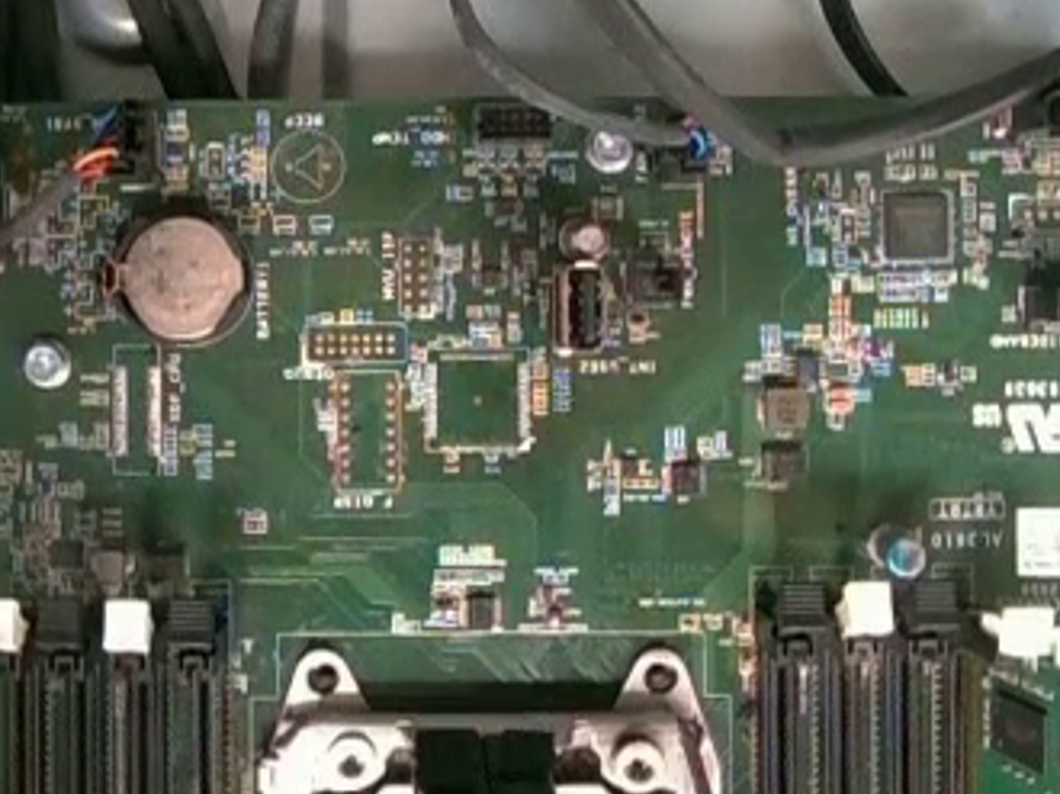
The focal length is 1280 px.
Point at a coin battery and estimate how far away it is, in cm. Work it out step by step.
Pixel: (171, 281)
Endpoints: (183, 213), (183, 345)
Span in the image = 345 - 213 = 132 px
True span: about 2.2 cm
Distance from the camera = focal length * true span / span in the image = 1280 * 2.2 / 132 = 21.3 cm
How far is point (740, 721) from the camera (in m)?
0.211
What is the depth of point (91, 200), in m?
0.215
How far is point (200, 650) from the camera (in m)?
0.201
